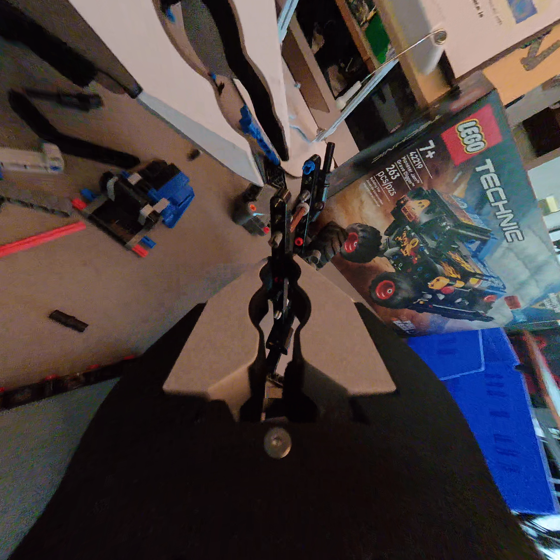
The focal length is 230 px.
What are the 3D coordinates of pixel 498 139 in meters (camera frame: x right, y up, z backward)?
(0.160, 0.103, -0.172)

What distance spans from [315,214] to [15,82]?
0.638ft

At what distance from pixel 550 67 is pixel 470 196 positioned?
171mm

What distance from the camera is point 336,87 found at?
2227mm

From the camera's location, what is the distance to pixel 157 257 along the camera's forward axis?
0.17 metres

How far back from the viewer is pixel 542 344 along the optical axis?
2180 mm

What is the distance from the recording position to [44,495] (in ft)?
0.34

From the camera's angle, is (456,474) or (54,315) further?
(54,315)

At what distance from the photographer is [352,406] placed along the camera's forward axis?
2.38 inches

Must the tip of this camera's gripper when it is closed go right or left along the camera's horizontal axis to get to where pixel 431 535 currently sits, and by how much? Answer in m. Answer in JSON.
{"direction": "right", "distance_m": 0.024}

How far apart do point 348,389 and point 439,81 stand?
29.9cm

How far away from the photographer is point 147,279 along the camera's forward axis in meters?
0.16

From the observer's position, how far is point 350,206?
0.817ft

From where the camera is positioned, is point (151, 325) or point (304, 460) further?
point (151, 325)

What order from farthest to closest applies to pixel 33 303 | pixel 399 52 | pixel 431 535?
pixel 399 52, pixel 33 303, pixel 431 535

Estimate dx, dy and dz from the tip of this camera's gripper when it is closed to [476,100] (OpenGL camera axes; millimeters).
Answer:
(136, 110, -10)

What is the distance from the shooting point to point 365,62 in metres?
1.32

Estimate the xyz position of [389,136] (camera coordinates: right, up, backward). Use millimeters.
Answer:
(109, 142, -234)

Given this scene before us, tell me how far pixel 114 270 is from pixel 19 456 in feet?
0.31

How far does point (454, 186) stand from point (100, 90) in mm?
288

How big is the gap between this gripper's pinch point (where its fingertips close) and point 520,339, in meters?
2.75

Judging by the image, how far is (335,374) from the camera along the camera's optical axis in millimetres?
67

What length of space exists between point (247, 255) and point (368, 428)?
0.605ft

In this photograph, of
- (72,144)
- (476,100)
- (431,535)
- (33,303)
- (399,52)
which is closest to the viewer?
(431,535)

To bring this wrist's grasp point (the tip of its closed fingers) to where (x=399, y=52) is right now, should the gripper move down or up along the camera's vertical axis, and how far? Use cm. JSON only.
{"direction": "up", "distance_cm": 20.1}

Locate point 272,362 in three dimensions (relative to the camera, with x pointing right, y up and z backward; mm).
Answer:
(-4, -48, -138)

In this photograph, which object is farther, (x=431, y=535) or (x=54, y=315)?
(x=54, y=315)
